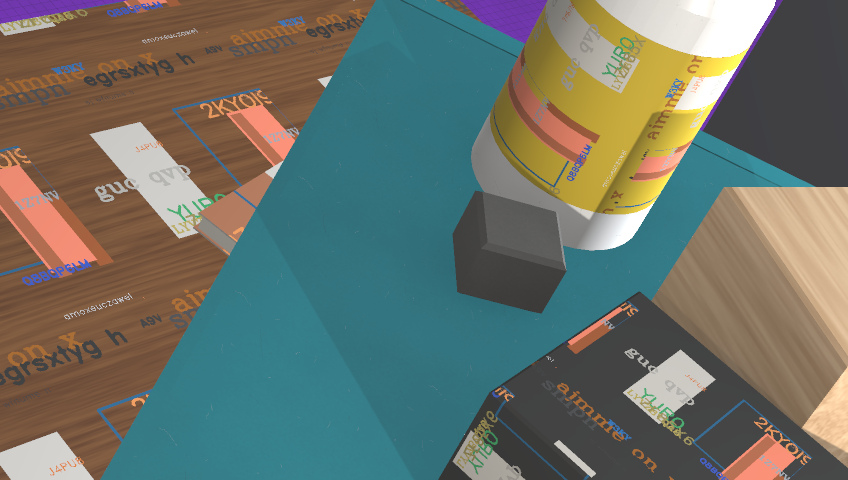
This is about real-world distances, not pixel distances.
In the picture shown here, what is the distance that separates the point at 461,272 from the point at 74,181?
511mm

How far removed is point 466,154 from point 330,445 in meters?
0.139

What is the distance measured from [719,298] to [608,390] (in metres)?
0.061

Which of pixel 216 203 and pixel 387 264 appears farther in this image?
pixel 216 203

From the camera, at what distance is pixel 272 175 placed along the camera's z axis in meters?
1.048

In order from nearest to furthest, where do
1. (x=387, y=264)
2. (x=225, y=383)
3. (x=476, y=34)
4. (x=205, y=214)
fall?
1. (x=225, y=383)
2. (x=387, y=264)
3. (x=476, y=34)
4. (x=205, y=214)

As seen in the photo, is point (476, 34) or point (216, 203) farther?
point (216, 203)

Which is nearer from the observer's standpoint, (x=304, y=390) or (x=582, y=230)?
(x=304, y=390)

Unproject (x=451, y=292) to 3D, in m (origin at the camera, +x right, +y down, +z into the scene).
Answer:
(0.008, 0.015, 0.530)

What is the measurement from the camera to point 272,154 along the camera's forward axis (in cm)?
108.1

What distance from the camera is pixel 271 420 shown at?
469 mm

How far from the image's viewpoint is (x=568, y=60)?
0.534 metres

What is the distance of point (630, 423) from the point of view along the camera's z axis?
1.489 ft

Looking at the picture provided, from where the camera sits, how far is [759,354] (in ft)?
1.617

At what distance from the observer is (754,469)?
1.505ft

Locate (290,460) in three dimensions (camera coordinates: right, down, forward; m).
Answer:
(-0.032, 0.053, 0.461)

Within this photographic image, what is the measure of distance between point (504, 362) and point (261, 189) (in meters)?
0.533

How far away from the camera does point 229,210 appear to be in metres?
1.013

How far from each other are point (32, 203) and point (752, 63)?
1442mm

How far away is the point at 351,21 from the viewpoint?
120.9 centimetres

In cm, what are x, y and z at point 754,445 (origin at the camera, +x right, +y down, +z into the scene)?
(8.0, 5.0, 46.5)

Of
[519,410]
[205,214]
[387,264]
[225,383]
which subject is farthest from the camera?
[205,214]

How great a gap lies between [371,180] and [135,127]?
1.709 ft
